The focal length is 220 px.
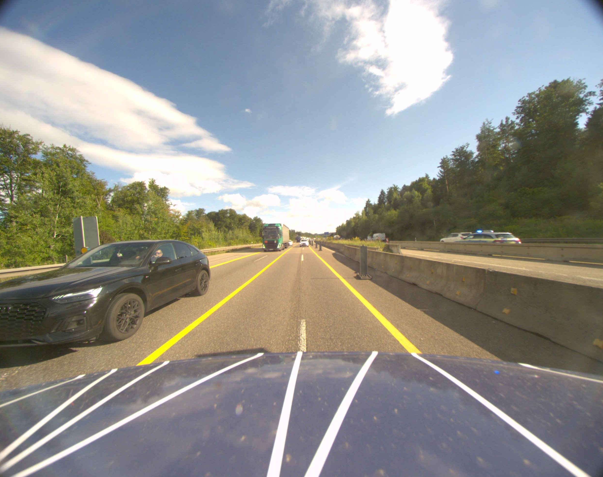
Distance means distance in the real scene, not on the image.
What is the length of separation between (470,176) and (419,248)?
246 feet

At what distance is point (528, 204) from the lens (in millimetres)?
35889

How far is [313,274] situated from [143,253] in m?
6.85

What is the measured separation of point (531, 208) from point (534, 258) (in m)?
35.9

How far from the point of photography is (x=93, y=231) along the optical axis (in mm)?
11561

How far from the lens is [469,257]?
14385mm

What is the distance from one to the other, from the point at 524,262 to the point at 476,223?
119ft

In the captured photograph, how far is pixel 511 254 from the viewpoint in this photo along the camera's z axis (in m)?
12.6

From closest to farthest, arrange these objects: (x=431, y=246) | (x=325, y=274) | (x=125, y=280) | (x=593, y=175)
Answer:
(x=125, y=280) → (x=325, y=274) → (x=431, y=246) → (x=593, y=175)

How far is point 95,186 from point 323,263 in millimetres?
71759

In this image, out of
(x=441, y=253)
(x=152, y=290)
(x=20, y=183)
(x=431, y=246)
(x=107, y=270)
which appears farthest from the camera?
(x=20, y=183)

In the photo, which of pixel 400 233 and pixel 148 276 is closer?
pixel 148 276

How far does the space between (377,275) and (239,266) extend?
8695 mm

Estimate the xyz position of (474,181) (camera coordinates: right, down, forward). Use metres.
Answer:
(56.95, -18.72, 73.47)

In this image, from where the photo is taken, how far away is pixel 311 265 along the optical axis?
44.6 feet

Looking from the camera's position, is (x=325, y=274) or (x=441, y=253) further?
(x=441, y=253)

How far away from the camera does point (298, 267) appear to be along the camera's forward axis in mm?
12803

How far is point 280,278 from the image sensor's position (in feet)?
31.4

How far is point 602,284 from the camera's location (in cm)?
626

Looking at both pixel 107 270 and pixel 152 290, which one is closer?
pixel 152 290

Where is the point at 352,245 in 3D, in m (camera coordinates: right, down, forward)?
(5.38, 0.72, 23.50)

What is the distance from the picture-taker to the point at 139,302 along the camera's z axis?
12.8 ft

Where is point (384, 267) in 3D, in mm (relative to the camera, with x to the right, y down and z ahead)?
(3538, 1239, 9469)
